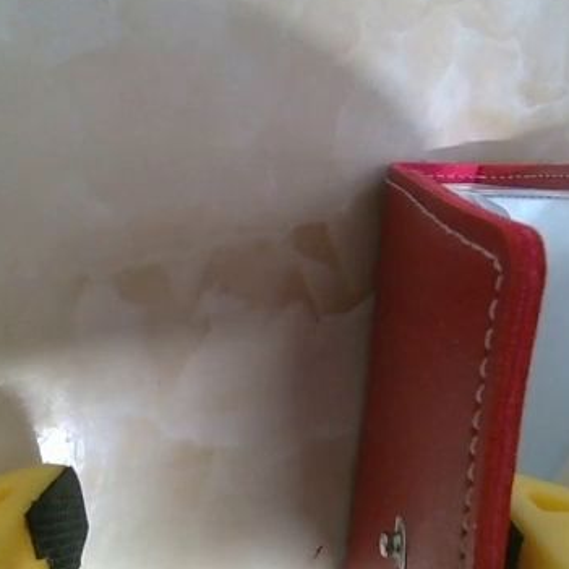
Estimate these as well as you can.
the on-screen vertical direction for getting the small metal stud near [394, 540] to the stitched cover near [432, 409] is up
Side of the gripper the small metal stud near [394, 540] is on (as seen in the image): right
Relative to the gripper, the stitched cover near [432, 409] is on the right.
